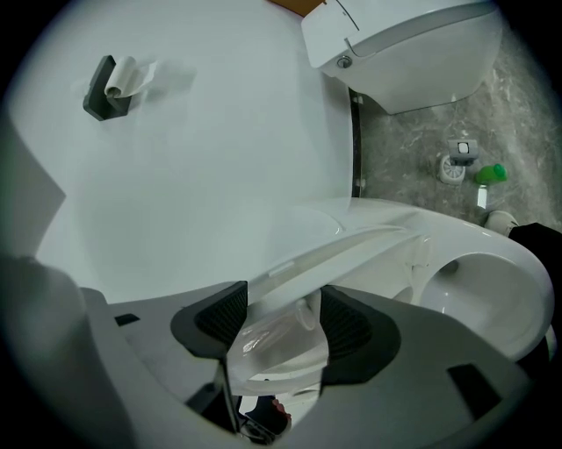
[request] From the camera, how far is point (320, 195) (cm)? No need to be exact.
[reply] 55
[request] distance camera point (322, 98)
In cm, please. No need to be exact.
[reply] 46
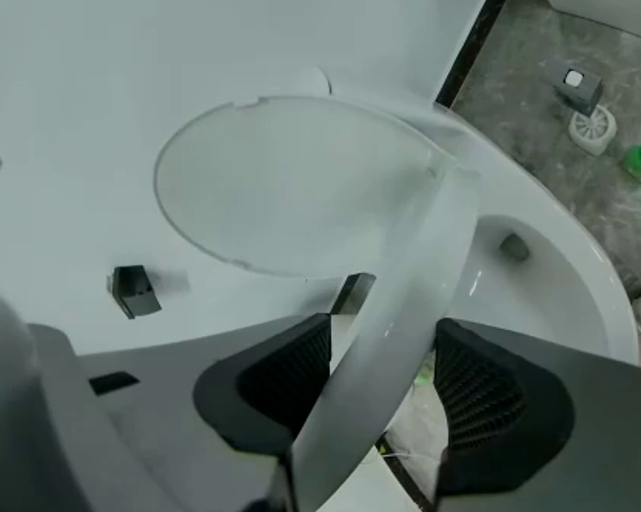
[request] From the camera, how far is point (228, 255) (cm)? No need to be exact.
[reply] 42
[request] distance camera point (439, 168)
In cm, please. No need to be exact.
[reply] 32
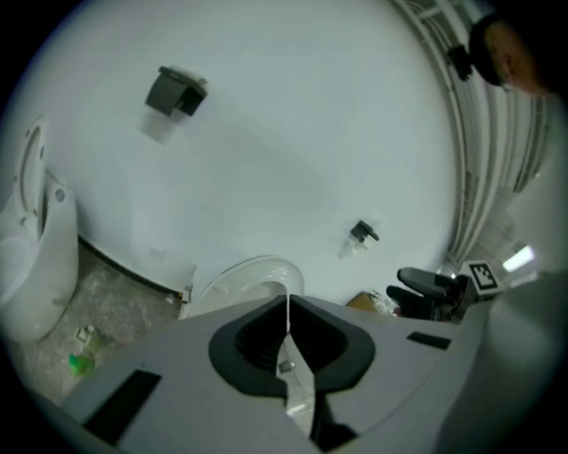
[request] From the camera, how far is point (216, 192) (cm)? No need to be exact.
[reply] 49
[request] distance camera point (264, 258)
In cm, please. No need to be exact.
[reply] 36
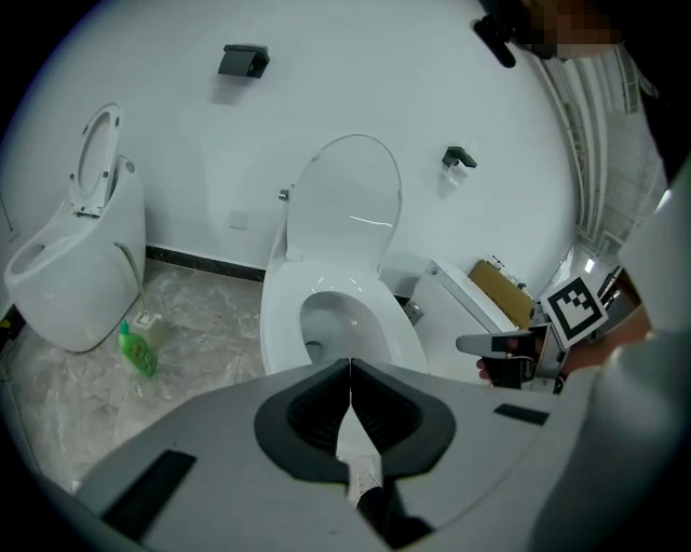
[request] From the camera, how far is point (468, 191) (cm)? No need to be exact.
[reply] 82
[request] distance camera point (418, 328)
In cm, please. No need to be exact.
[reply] 90
